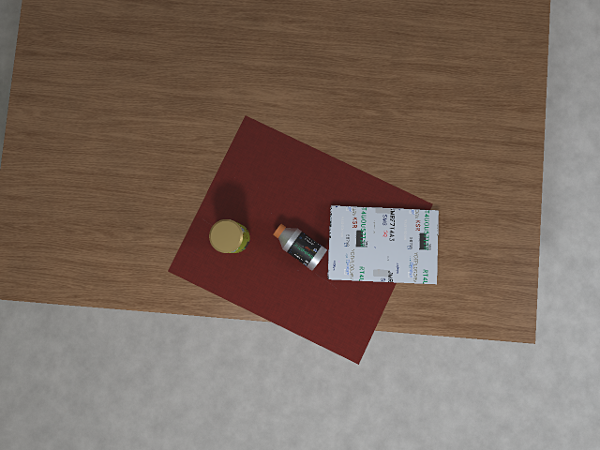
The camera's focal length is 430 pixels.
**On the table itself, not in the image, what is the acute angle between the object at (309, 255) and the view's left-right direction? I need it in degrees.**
36

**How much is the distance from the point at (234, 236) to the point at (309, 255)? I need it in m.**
0.165

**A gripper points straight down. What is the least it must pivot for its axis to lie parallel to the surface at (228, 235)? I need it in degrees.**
90

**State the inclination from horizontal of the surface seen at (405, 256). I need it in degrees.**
0

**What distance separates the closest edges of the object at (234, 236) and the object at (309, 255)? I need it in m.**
0.053

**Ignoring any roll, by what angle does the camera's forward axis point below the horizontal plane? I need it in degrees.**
86

